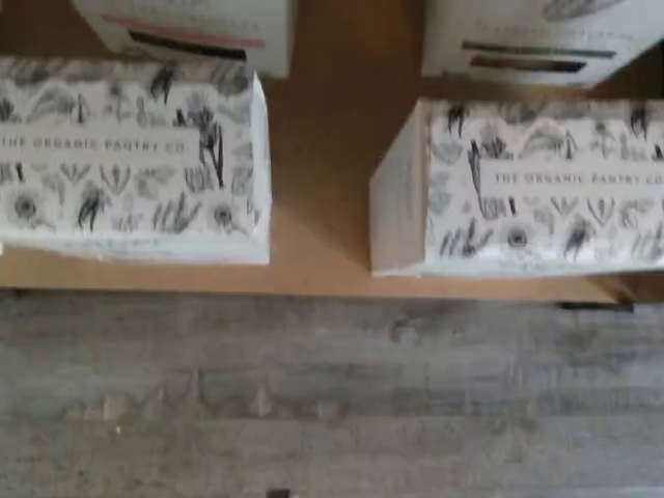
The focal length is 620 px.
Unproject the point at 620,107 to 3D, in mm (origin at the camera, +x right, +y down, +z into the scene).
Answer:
(110, -60, 247)

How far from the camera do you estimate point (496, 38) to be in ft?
1.194

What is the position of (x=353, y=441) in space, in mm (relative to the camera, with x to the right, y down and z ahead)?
(9, 139, 481)

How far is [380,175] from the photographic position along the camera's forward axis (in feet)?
1.188

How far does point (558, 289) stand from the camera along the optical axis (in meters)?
0.429

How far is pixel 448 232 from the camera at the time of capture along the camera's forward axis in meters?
0.239

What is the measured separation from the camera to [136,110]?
231 mm

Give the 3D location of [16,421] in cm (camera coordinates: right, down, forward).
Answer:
(-23.8, 11.8, 46.2)

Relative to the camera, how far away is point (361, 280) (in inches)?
16.66

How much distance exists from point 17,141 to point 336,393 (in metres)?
0.315

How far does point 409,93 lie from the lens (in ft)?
1.413

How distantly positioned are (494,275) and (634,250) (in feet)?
0.378

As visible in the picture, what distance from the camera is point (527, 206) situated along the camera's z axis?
24.0 cm

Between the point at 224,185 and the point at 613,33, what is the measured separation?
248mm

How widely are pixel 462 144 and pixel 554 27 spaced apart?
15.5 centimetres

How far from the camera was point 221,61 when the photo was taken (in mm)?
399

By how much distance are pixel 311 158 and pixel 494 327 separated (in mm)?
203

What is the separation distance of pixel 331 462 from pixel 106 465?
0.166 m

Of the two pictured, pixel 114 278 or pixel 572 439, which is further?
pixel 572 439

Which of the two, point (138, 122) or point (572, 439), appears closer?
point (138, 122)

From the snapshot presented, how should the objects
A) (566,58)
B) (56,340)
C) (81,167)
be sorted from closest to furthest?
(81,167), (566,58), (56,340)

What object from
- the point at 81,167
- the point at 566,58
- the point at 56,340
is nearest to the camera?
the point at 81,167

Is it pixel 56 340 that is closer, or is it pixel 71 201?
pixel 71 201
